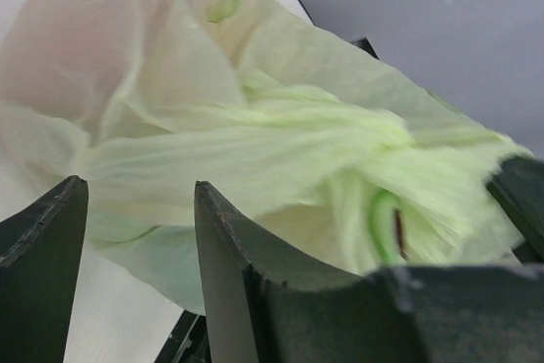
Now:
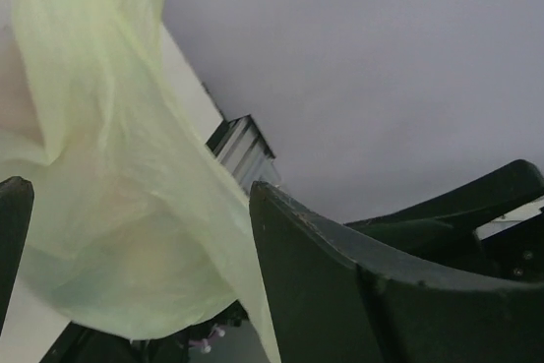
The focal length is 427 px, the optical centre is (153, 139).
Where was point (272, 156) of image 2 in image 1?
hidden
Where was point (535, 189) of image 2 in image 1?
moved
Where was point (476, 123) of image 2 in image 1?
out of view
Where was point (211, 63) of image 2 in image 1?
out of view
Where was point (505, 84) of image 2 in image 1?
out of view
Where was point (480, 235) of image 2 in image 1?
out of view
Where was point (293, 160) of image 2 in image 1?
hidden
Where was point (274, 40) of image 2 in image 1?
out of view
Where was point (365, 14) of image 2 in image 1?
out of view
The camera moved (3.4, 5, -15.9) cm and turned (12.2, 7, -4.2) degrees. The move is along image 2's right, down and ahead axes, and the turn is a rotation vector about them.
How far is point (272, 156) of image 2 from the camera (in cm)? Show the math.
In image 1: hidden, so can't triangulate
Depth by eye: about 74.4 cm
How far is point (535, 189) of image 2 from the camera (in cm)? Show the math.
In image 1: it moved, so can't triangulate
Depth by eye: about 23.8 cm
